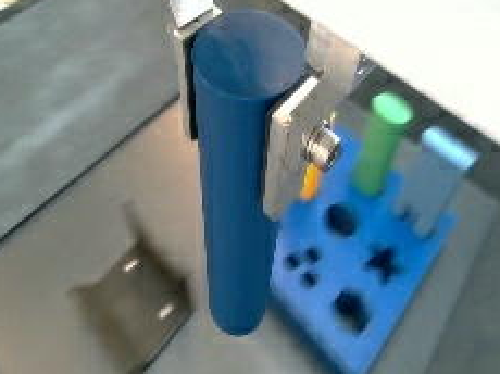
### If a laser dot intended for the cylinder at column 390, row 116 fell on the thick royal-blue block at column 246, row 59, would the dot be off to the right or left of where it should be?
Left.

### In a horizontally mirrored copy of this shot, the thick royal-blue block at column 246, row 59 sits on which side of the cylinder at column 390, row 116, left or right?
Right.

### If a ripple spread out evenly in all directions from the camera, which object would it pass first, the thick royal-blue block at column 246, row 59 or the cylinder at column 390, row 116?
The thick royal-blue block.

